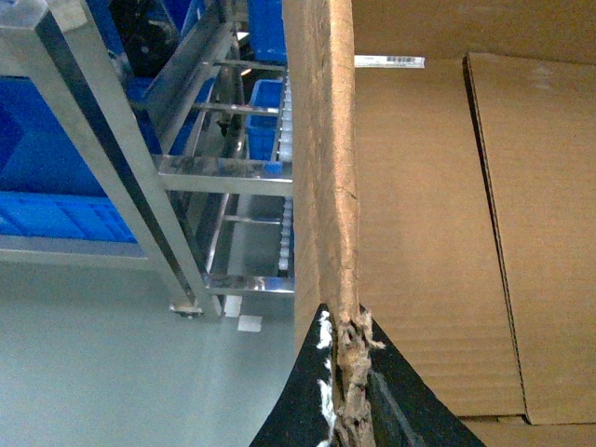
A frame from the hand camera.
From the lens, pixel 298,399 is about 6.7 centimeters away.
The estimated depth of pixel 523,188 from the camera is 28.8 centimeters.
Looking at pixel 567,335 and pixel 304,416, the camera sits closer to pixel 304,416.
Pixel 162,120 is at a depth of 61.9 centimeters.
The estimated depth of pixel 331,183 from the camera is 9.2 centimeters.
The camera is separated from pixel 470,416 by 24.6 centimeters.
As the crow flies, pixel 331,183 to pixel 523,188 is 25.5 centimeters.
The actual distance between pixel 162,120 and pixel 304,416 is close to 64.2 centimeters.
